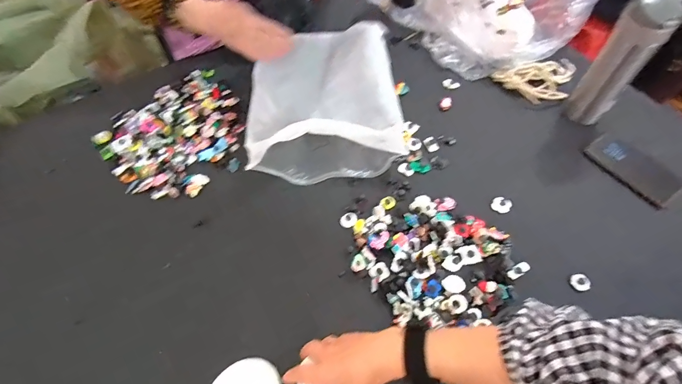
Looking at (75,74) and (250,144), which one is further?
(75,74)

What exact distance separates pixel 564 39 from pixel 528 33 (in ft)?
0.291

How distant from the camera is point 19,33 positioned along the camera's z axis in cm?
121.9

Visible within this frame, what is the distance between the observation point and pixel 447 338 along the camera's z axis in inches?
12.91

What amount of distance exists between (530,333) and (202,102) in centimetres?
70.2

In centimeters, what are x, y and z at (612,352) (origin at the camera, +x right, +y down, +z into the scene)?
(18.9, 11.2, 25.0)

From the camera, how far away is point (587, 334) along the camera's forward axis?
262mm

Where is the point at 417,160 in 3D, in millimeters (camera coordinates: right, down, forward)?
(140, -57, 655)

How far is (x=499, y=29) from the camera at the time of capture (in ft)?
2.337

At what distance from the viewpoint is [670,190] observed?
61.4cm

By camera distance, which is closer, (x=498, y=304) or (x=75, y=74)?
(x=498, y=304)

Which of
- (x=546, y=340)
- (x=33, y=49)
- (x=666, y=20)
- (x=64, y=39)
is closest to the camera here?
(x=546, y=340)

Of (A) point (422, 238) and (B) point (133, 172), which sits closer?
(A) point (422, 238)

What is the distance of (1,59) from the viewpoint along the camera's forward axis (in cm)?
118.9

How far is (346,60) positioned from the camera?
0.711m

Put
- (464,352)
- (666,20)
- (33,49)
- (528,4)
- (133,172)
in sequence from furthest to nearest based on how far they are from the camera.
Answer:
(33,49), (528,4), (133,172), (666,20), (464,352)

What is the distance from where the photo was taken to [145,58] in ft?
3.527

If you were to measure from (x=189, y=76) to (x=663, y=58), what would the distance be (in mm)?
1619

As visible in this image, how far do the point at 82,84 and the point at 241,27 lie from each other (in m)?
0.670

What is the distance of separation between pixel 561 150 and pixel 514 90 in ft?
0.490

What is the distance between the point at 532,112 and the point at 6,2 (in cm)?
161.4

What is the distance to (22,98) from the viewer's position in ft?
3.140

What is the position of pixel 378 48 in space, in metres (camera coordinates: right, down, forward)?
(0.074, -0.282, 0.701)
